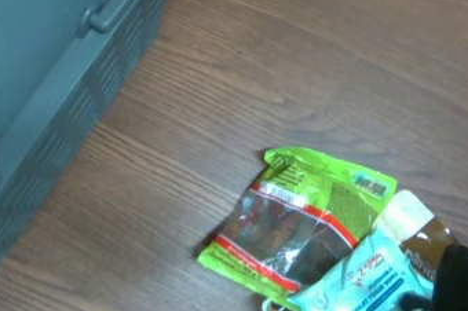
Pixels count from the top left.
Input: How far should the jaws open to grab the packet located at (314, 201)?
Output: 11.4 cm.
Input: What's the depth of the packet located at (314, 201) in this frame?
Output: 43.7 cm.
